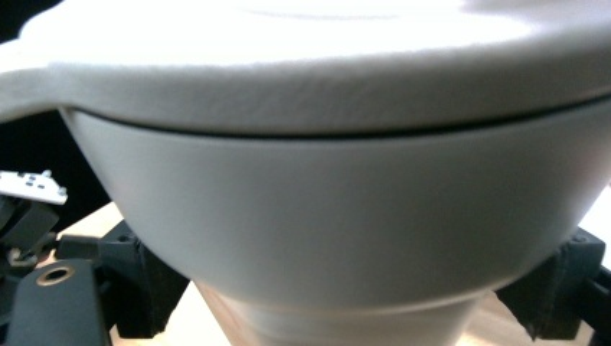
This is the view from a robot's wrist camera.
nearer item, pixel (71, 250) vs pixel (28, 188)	Pixel (28, 188)
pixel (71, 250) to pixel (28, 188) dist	9.4 centimeters
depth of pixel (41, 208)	21.3 centimeters
